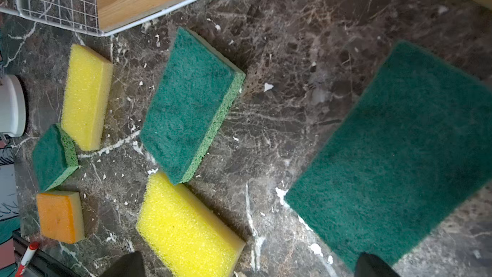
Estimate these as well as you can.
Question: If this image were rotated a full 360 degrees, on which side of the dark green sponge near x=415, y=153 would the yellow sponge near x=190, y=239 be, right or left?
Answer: left

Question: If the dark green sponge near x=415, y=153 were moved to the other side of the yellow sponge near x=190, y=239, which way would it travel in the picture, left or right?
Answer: left

